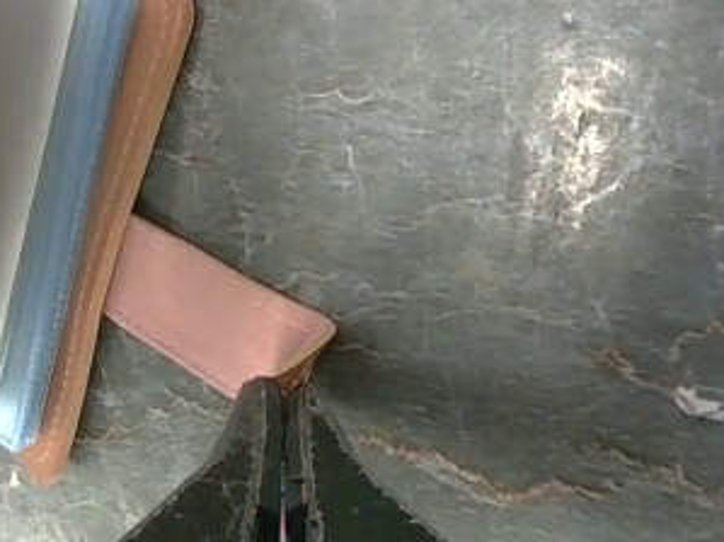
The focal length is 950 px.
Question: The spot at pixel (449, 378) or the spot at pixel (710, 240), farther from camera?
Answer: It's the spot at pixel (449, 378).

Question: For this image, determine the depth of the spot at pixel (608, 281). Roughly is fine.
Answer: Approximately 13 centimetres.

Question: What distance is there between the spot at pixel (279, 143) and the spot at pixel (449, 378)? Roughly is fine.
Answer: Around 5 centimetres, point to point.

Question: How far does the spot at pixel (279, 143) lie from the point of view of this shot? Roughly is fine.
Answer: 15 centimetres or so.

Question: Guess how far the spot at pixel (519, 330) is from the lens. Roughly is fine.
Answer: 14 centimetres from the camera.

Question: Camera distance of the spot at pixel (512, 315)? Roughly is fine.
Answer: Looks like 14 centimetres.

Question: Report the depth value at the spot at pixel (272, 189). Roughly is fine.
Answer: The spot at pixel (272, 189) sits about 16 centimetres away.

